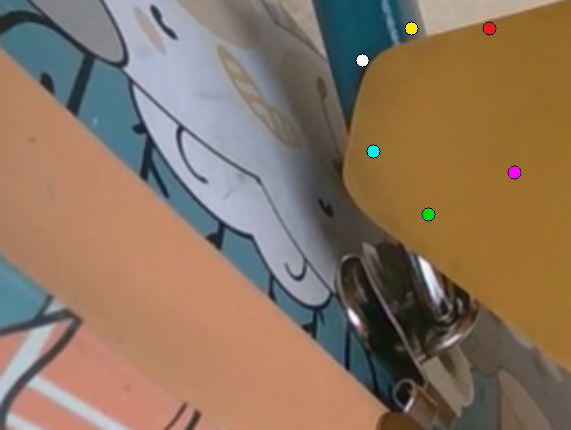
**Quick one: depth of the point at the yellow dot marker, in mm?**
The depth at the point at the yellow dot marker is 83 millimetres.

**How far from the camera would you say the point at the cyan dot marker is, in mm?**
The estimated depth of the point at the cyan dot marker from the camera is 79 millimetres.

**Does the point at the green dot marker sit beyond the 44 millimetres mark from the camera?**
yep

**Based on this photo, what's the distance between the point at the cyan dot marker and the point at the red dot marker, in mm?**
The point at the red dot marker lies at a distance from the point at the cyan dot marker of about 16 millimetres.

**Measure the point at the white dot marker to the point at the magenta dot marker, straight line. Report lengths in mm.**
In the real scene, the point at the white dot marker and the point at the magenta dot marker are separated by 23 millimetres, point to point.

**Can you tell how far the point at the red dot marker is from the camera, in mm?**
The distance between the lens and the point at the red dot marker is 69 millimetres.

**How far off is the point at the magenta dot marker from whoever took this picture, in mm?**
The distance between the lens and the point at the magenta dot marker is 66 millimetres.

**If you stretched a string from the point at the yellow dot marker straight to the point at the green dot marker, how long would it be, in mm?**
The distance from the point at the yellow dot marker to the point at the green dot marker is 21 millimetres.

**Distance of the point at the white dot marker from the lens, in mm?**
Seen from the camera, the point at the white dot marker lies at a depth of 83 millimetres.

